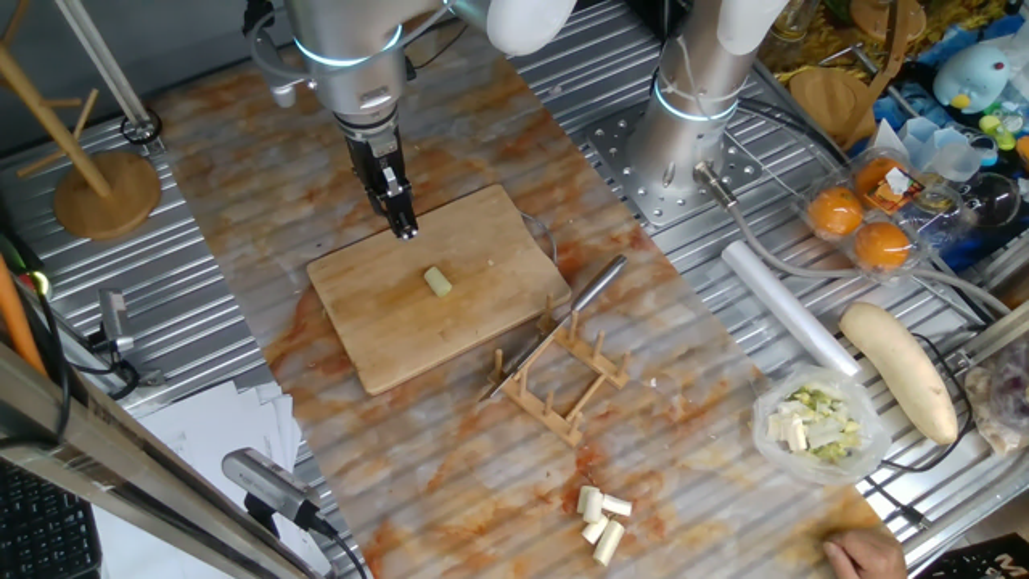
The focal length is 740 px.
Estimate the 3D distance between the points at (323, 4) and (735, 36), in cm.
54.7
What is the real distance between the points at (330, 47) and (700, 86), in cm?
56.2
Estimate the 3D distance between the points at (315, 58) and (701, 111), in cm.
59.5
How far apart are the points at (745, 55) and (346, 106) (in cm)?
55.0
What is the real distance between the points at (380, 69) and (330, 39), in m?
0.063
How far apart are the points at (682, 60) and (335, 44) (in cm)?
53.5
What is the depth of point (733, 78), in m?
1.015
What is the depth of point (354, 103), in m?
0.726
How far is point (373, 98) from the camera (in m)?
0.726
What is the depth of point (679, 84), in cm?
104.4
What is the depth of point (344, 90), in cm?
71.0
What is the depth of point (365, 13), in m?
0.637
